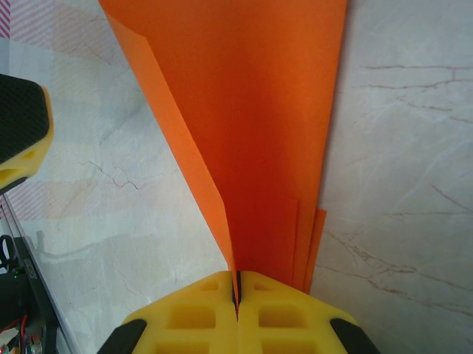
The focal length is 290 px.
How much left-right adjustment before the fingers are lined up with the thin orange paper sheet located at (x=235, y=74) (centimetres)?
Answer:
Left 0.1 centimeters
The thin orange paper sheet located at (x=235, y=74) is how far from the camera (centimetres)?
Answer:
9.1 centimeters
How much higher or lower than the tool line is the thin orange paper sheet located at (x=235, y=74), as seen by the wrist camera (centimetres)?
Answer:
Up 6.2 centimeters
